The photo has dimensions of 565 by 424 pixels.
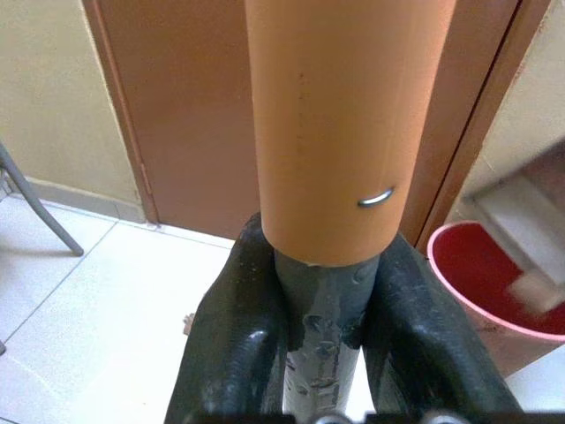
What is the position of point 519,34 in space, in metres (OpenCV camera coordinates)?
(0.378, -0.290, 0.578)

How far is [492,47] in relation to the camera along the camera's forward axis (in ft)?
1.97

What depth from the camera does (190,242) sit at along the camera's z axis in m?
1.09

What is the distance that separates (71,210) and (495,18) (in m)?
1.24

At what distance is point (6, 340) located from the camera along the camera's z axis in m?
0.85

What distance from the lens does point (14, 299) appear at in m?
0.93

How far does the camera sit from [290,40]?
0.06m

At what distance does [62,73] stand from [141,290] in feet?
1.87

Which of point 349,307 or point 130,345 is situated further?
point 130,345

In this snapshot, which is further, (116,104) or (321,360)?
(116,104)

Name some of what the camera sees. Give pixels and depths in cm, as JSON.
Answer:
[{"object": "orange grip sleeve", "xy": [331, 124], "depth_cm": 6.0}]

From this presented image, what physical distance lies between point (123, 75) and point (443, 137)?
720 millimetres

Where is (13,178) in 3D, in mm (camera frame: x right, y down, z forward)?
(-620, -78, 809)

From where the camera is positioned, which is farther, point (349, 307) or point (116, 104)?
point (116, 104)

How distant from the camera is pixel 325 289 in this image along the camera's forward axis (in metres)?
0.06

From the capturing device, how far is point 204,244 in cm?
108.5

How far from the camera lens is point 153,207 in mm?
1089

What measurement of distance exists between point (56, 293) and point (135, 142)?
0.45 metres
